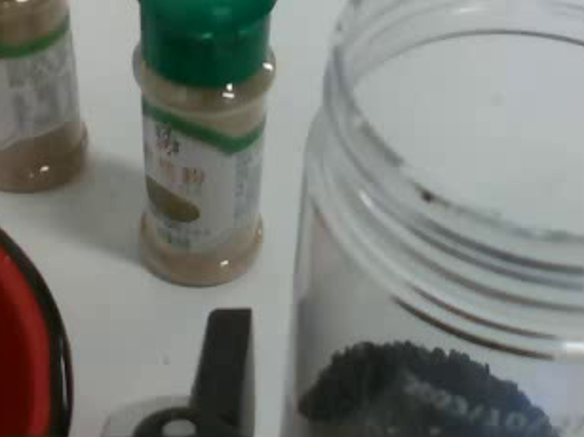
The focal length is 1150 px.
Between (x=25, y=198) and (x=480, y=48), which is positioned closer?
(x=480, y=48)

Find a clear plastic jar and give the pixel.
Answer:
[548, 240]

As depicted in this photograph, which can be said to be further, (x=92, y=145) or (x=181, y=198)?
(x=92, y=145)

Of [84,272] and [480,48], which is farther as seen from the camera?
[84,272]

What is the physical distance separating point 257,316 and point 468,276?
21.4 centimetres

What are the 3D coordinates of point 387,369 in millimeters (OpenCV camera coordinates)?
(13, 20, 151)

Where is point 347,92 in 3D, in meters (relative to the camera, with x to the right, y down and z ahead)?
(0.007, -0.016, 0.144)

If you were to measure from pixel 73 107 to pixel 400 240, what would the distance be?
247 millimetres

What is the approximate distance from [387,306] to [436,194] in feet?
0.068

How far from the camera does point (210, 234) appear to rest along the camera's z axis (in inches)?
13.18

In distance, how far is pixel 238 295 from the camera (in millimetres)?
349

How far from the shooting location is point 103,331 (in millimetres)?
340

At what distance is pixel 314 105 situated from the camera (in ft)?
1.359

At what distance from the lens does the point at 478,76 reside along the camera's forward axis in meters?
0.154

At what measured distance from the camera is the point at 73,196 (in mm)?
376

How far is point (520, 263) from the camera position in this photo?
13.0 cm

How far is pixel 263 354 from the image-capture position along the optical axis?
0.335m
